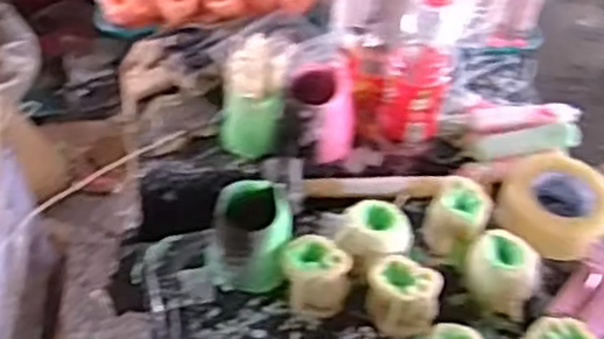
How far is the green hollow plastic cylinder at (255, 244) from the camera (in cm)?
94.5
